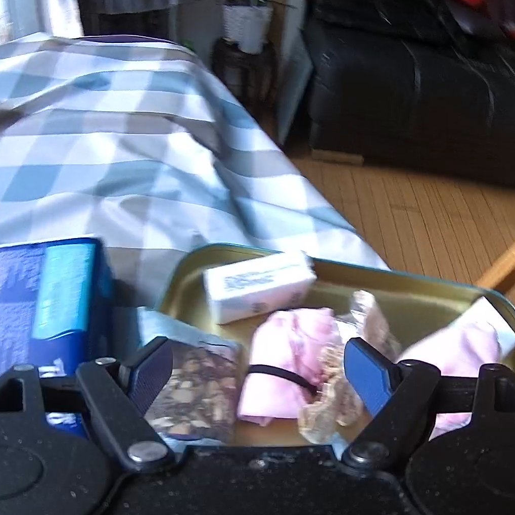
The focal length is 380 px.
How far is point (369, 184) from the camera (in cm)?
102.6
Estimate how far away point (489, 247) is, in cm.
92.5
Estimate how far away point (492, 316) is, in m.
0.27
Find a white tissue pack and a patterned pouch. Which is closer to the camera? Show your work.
White tissue pack: pixel (259, 283), depth ≈ 26.2 cm
Patterned pouch: pixel (196, 389), depth ≈ 22.1 cm
Comparison: 22.1 < 26.2
Answer: patterned pouch
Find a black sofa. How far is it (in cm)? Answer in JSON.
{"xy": [428, 86], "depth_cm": 82.3}
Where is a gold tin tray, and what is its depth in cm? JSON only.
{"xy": [514, 318], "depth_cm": 26.9}
